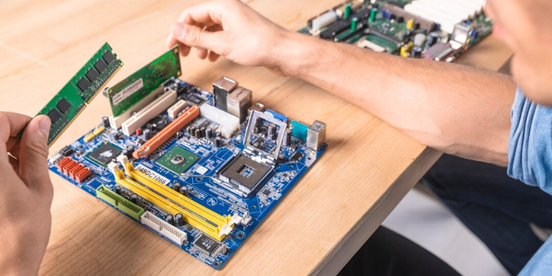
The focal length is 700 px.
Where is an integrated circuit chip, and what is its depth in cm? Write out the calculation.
Location: (177, 159)
Endpoints: (156, 162), (199, 158)
Apparent size = sqrt((199 - 156)^2 + (162 - 158)^2) = 43 px
Actual size: about 4.4 cm
Depth = focal length * actual size / apparent size = 700 * 4.4 / 43 = 71.6 cm
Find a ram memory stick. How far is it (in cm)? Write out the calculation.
Location: (79, 91)
Endpoints: (20, 135), (112, 52)
Apparent size = sqrt((112 - 20)^2 + (135 - 52)^2) = 124 px
Actual size: about 12.6 cm
Depth = focal length * actual size / apparent size = 700 * 12.6 / 124 = 71.1 cm
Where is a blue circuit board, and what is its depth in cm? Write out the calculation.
Location: (199, 176)
Endpoints: (54, 158), (290, 189)
Apparent size = sqrt((290 - 54)^2 + (189 - 158)^2) = 238 px
Actual size: about 24.1 cm
Depth = focal length * actual size / apparent size = 700 * 24.1 / 238 = 70.9 cm
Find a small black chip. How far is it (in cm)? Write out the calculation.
Location: (104, 154)
Endpoints: (90, 158), (121, 150)
Apparent size = sqrt((121 - 90)^2 + (158 - 150)^2) = 32 px
Actual size: about 3.4 cm
Depth = focal length * actual size / apparent size = 700 * 3.4 / 32 = 74.4 cm
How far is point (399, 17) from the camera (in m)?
0.952
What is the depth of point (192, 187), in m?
0.702
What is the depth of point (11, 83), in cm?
82.9
